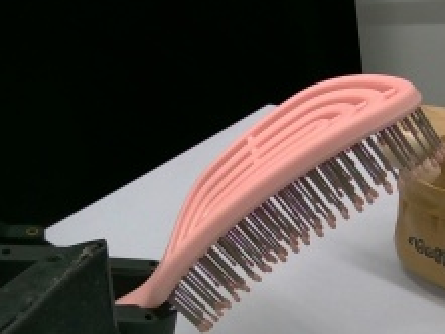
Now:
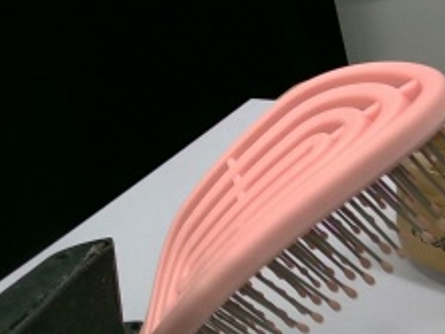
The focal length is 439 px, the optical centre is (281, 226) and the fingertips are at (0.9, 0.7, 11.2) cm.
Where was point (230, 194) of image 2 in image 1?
[248, 160]
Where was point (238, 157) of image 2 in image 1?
[256, 135]
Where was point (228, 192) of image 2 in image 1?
[246, 158]
